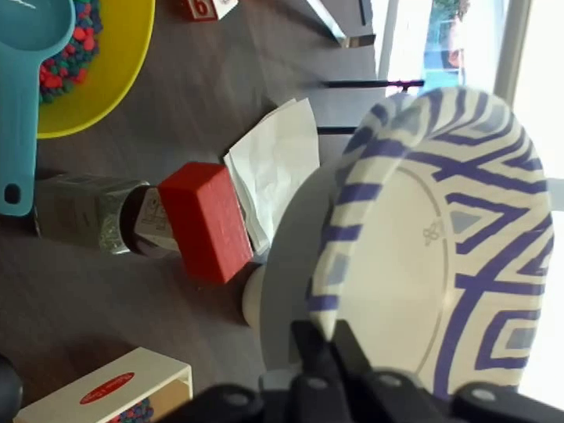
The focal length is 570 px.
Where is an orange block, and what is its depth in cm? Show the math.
Position in the image: (197, 189)
Endpoints: (187, 164), (227, 280)
Apparent span = sqrt((227 - 187)**2 + (280 - 164)**2) = 123 px
Physical span ~ 6.7 cm
Distance = focal length * physical span / apparent span = 570 * 6.7 / 123 = 31.0 cm
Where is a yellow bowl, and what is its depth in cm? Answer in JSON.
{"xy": [76, 109], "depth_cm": 34.7}
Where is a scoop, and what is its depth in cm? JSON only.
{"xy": [19, 29], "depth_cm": 31.5}
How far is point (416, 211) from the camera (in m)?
0.23
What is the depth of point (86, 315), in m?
0.46
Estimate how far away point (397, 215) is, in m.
0.22
